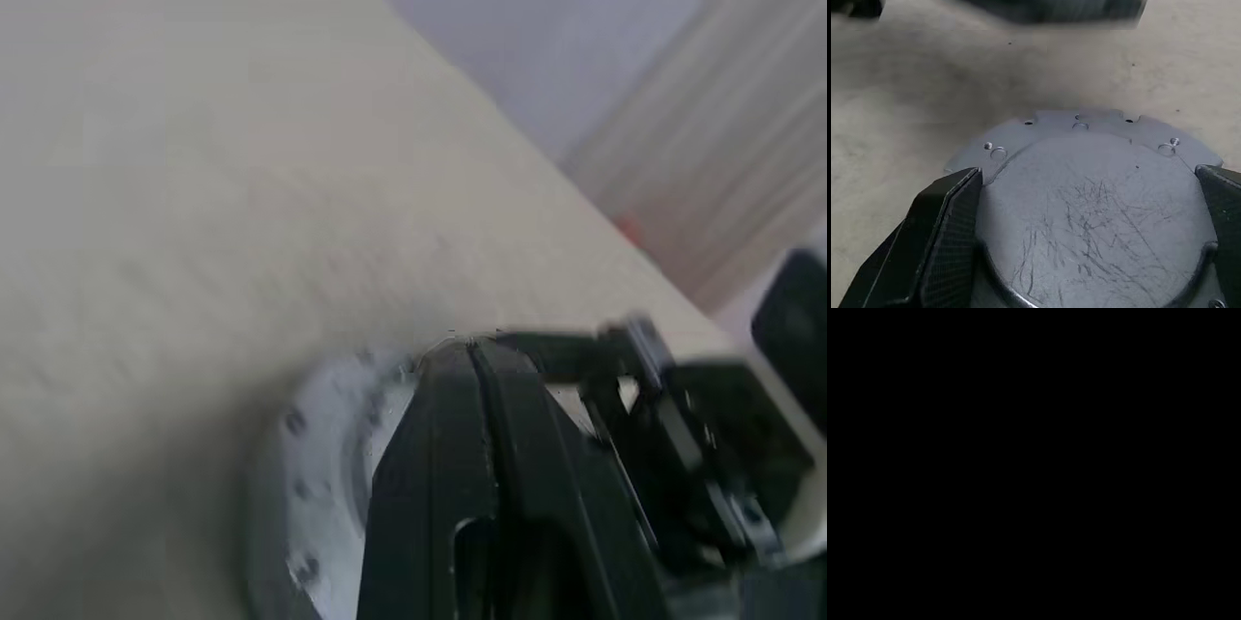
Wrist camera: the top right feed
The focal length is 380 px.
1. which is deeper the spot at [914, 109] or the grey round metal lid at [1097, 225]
spot at [914, 109]
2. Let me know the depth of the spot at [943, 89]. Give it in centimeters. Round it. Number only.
18
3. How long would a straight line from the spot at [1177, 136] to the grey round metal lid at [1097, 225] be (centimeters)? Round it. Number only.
4
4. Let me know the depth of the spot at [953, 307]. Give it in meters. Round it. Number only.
0.07
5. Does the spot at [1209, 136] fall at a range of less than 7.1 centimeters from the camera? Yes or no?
no
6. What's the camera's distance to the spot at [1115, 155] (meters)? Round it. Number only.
0.11
